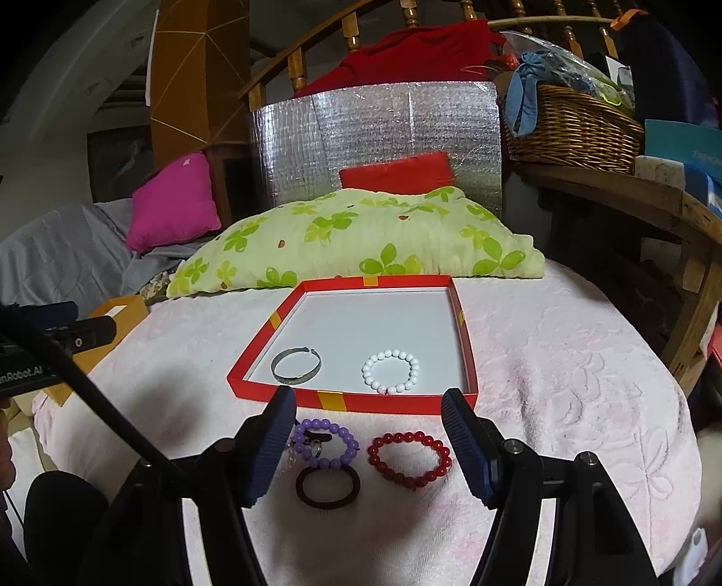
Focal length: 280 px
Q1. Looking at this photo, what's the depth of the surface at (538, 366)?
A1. 28.7 cm.

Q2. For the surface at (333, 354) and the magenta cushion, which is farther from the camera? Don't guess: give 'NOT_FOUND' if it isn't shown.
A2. The magenta cushion.

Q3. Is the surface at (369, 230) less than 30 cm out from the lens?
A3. No.

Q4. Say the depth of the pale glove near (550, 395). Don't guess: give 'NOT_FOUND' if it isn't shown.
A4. NOT_FOUND

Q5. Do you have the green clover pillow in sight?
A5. Yes.

